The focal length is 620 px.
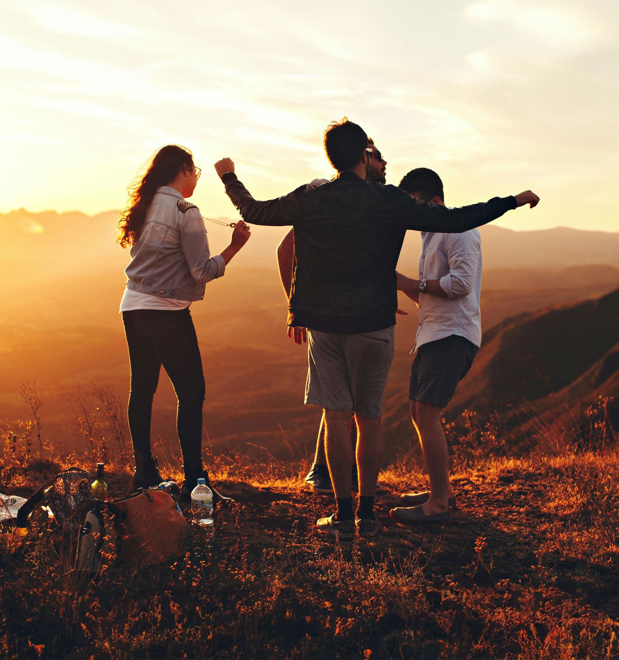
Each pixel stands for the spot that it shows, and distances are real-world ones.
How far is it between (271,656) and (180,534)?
84cm

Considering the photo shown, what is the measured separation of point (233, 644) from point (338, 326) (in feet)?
5.02

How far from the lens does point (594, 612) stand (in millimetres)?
2715

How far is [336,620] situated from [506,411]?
57.4 ft

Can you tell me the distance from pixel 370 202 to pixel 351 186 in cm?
13

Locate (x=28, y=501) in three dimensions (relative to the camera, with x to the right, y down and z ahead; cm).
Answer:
(-141, 86, 312)

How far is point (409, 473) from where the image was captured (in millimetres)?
5191

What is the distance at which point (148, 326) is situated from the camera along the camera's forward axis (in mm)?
3594

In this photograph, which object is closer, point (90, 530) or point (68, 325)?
point (90, 530)

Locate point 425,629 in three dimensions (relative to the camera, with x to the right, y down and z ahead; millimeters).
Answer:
(467, 1209, 2506)

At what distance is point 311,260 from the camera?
319 cm

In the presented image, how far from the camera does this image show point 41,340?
4622 centimetres

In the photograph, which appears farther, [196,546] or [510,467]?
[510,467]

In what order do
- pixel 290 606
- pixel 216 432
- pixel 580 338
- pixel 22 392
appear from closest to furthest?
pixel 290 606
pixel 22 392
pixel 580 338
pixel 216 432

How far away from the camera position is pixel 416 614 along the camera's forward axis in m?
2.56

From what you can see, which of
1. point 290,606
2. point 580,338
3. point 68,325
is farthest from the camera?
point 68,325

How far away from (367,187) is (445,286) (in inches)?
30.2

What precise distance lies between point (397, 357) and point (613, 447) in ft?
115

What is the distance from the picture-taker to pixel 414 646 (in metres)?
2.35

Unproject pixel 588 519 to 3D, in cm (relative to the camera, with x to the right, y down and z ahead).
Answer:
(174, 118, 387)

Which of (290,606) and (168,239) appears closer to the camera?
(290,606)

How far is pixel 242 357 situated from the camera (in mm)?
47031

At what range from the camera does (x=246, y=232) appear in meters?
3.58
